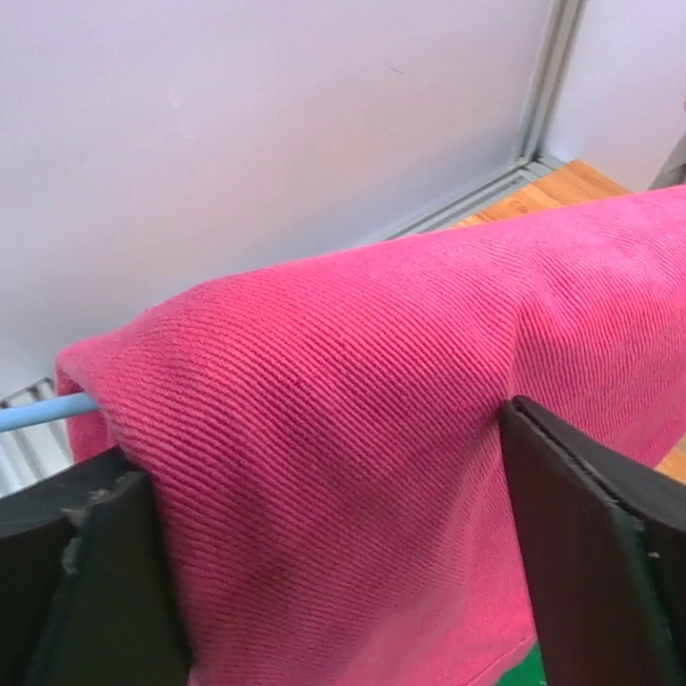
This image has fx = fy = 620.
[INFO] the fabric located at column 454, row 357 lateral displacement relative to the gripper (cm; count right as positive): 2
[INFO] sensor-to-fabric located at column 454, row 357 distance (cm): 13
